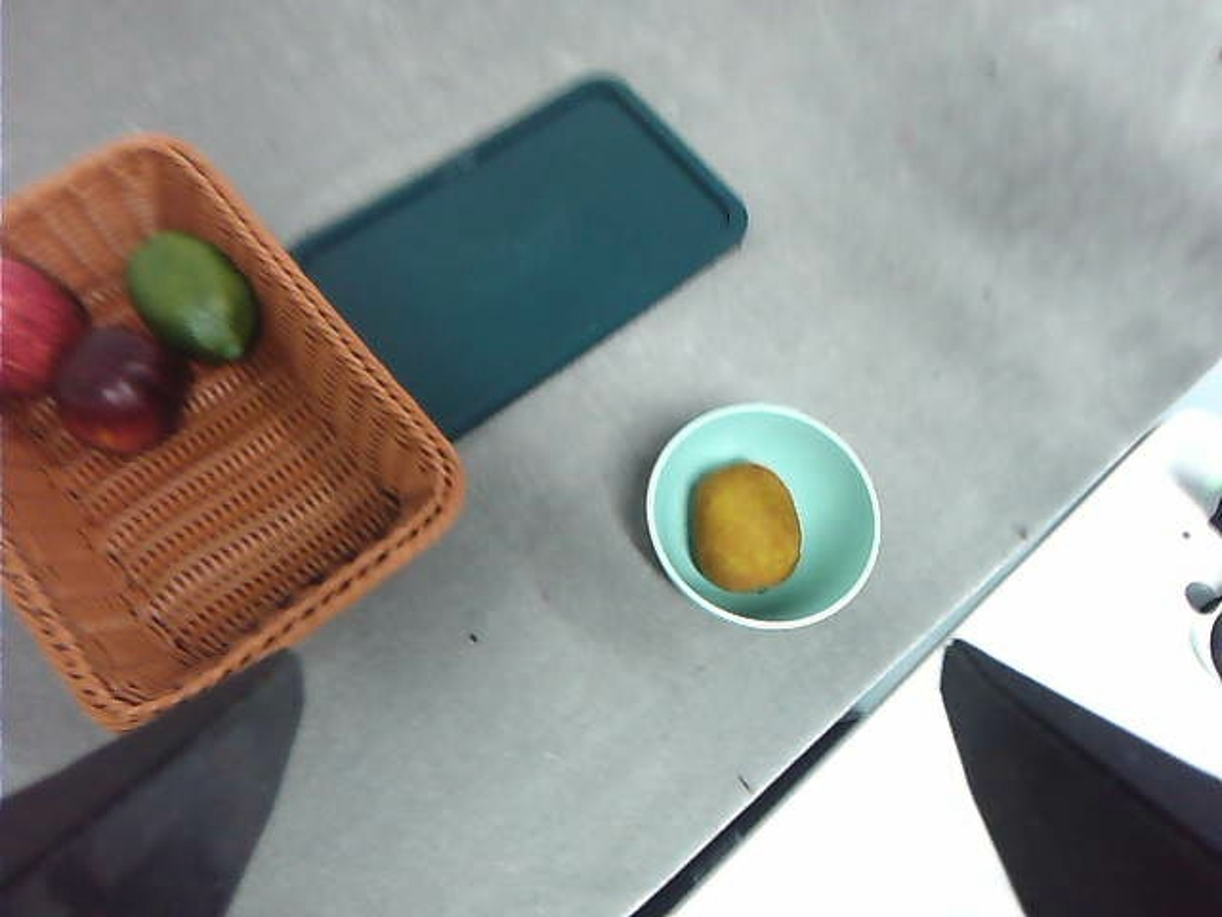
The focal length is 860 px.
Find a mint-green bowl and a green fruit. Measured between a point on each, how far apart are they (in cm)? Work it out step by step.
Mint-green bowl: at (825, 476), depth ≈ 47.3 cm
Green fruit: at (193, 297), depth ≈ 45.3 cm
Gap across the image ≈ 34.7 cm
Depth gap = 47.3 - 45.3 = 2.0 cm
Total distance = √(gap across the image² + depth gap²) = √(34.7² + 2.0²) = 34.8 cm
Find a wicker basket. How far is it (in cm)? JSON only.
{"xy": [167, 564], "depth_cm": 45.3}
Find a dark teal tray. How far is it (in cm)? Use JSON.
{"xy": [506, 258], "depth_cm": 55.0}
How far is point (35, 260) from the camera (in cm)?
48.0
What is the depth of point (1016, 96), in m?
0.65
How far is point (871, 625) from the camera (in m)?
0.48
